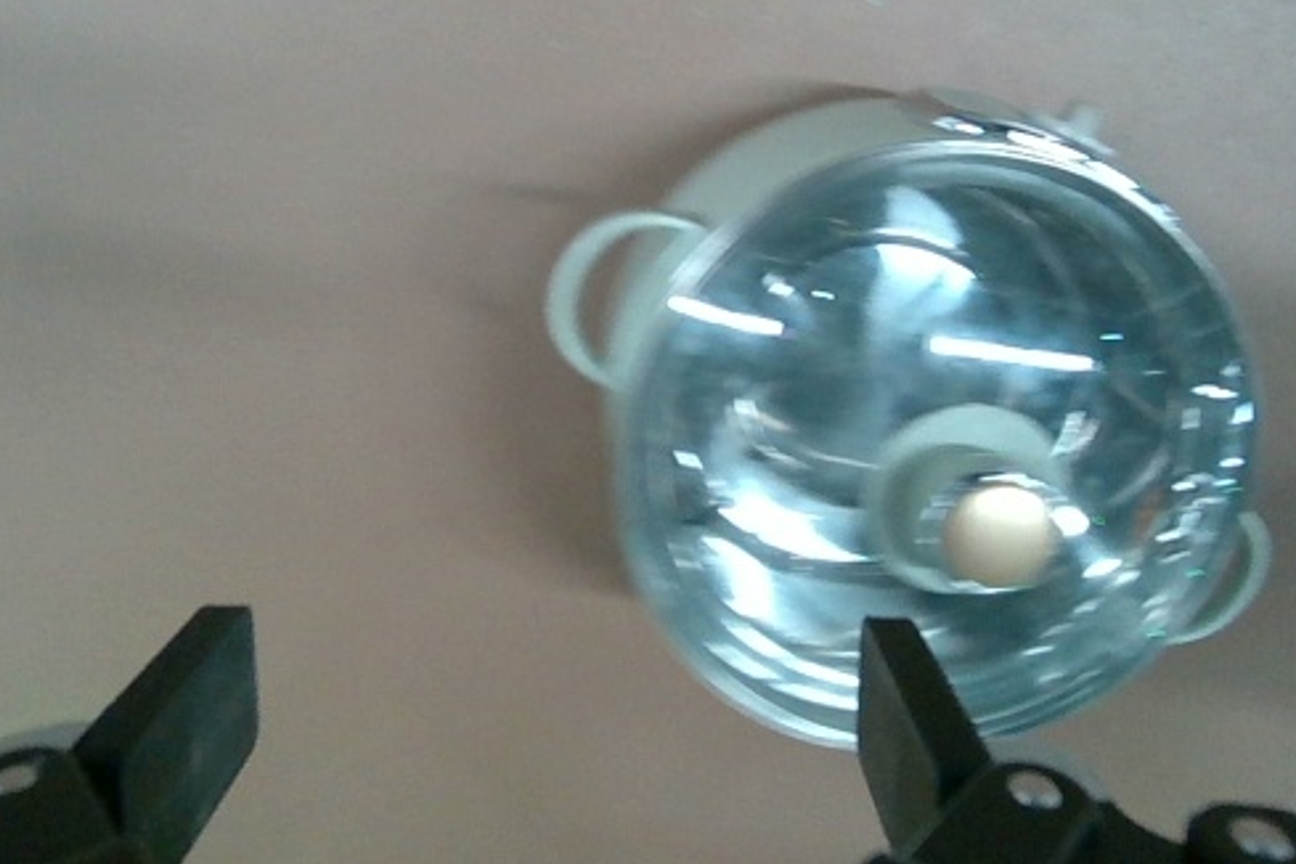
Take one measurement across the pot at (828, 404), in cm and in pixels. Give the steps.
True size ≈ 23.4 cm
Opposite edges: (617, 520), (1230, 313)
Apparent size = √((1230 − 617)² + (520 − 313)²) = 647 px
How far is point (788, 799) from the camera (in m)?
0.579
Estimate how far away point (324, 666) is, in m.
0.555
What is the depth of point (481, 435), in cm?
52.3
